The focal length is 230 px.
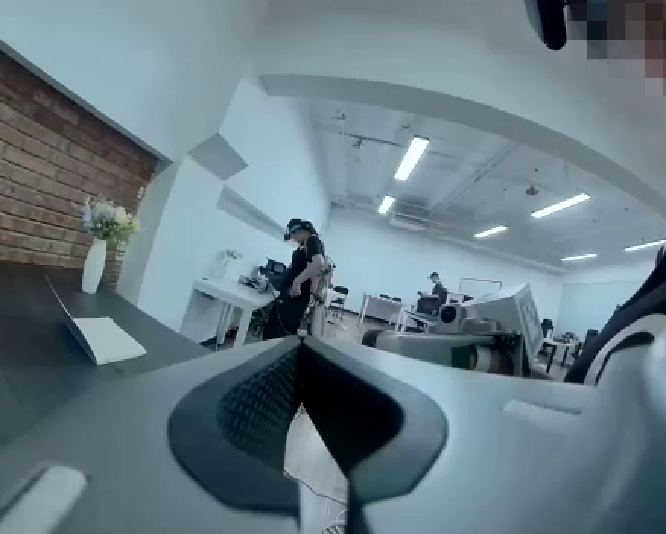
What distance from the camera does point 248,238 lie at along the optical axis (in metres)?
2.44

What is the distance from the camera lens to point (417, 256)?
5.74 metres

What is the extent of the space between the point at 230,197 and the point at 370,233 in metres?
4.45

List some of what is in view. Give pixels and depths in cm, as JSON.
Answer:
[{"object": "person", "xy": [303, 279], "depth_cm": 194.6}, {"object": "notebook", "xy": [105, 336], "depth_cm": 44.3}]

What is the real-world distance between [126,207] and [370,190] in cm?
485.3

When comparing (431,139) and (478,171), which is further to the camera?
(478,171)

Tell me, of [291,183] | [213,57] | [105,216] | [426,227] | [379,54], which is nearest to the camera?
[105,216]

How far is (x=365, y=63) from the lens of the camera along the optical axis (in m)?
1.02

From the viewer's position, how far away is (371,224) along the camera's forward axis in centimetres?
578.6

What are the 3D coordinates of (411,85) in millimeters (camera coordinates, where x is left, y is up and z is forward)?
(-459, 957, 1001)

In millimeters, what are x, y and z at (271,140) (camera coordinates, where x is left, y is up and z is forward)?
(564, 1188, 1898)

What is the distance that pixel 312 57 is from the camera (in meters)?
1.04

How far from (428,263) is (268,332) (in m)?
4.86

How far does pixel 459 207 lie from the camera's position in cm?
488.7

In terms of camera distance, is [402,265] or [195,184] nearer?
[195,184]

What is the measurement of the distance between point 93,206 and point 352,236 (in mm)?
5434

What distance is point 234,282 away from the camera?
80.08 inches

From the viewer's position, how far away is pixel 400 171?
345.0 centimetres
